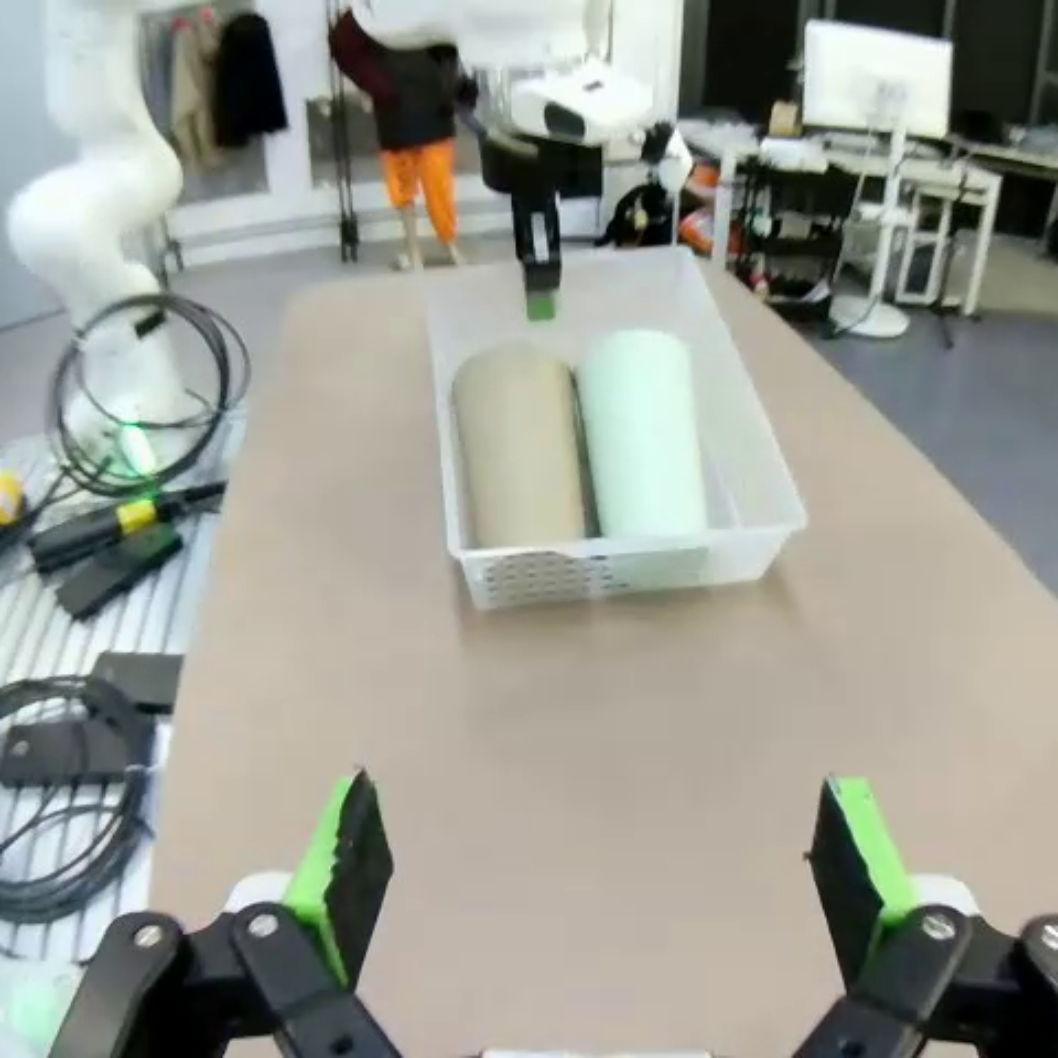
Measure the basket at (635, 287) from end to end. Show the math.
True size ≈ 21.3 cm
Opposite edges: (442, 442), (762, 406)
Size in the image = sqrt((762 - 442)^2 + (442 - 406)^2) = 322 px
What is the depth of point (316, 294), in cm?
96.7
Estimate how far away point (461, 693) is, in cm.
45.1
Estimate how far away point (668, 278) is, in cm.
62.1
